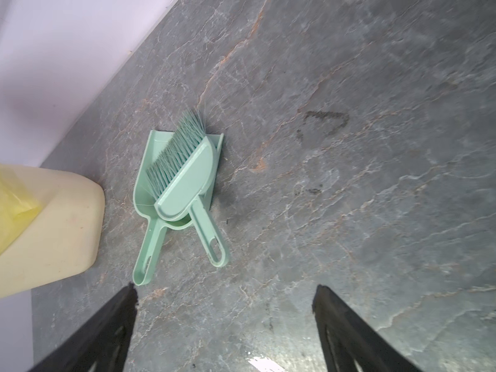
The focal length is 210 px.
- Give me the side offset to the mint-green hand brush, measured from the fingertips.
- Should be 6 cm to the left.
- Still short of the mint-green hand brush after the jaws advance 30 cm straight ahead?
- No.
